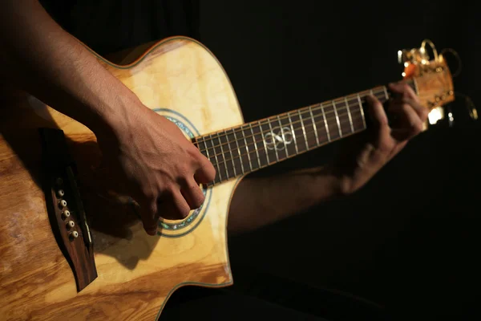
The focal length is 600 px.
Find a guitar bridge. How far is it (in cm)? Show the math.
Location: (66, 207)
Endpoints: (47, 128), (84, 287)
Span in pixels = sqrt((84 - 47)**2 + (287 - 128)**2) = 163 px
Real span ~ 18.4 cm
Distance = focal length * real span / span in pixels = 600 * 18.4 / 163 = 67.7 cm
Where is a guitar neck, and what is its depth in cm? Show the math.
Location: (285, 135)
Endpoints: (210, 160), (414, 88)
Span in pixels = sqrt((414 - 210)**2 + (160 - 88)**2) = 216 px
Real span ~ 31.4 cm
Distance = focal length * real span / span in pixels = 600 * 31.4 / 216 = 87.2 cm
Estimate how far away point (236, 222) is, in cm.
100.0
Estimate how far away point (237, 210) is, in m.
1.00
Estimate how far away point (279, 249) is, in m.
1.32
